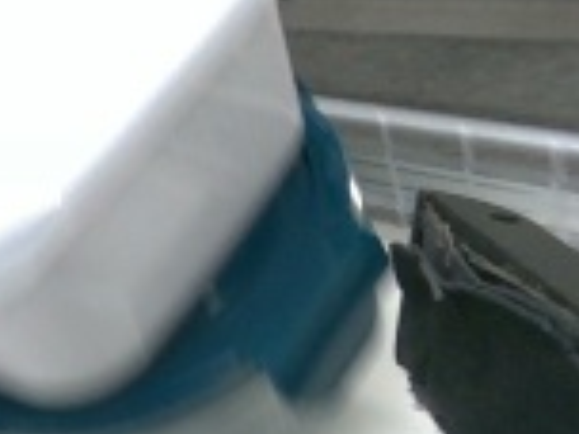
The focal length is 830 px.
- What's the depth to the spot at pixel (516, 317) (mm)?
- The spot at pixel (516, 317) sits about 87 millimetres away.
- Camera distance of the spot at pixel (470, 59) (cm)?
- Close to 161.7 centimetres.
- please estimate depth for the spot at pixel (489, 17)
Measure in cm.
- About 168.8 centimetres.
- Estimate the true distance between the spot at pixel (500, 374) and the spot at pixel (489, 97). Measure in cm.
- 149.3 centimetres or so.
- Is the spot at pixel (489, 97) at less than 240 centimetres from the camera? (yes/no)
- Yes
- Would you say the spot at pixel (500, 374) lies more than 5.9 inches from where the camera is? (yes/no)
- No
